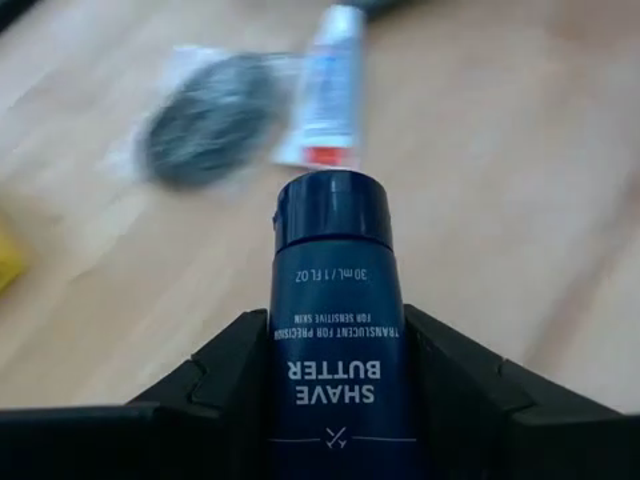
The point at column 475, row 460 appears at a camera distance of 6.9 cm.
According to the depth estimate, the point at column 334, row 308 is 8.5 cm from the camera.
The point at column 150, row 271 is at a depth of 21.8 cm.
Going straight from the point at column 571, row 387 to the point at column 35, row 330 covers 24.7 cm.
